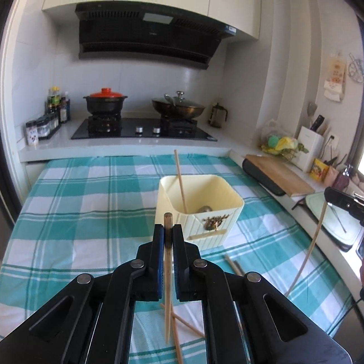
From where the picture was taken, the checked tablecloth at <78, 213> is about 384mm away.
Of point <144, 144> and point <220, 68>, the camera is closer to point <144, 144>.
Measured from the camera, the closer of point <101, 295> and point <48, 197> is point <101, 295>.
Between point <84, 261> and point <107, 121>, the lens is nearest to point <84, 261>.
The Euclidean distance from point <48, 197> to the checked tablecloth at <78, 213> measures 136mm.
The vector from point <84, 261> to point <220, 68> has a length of 1466mm.
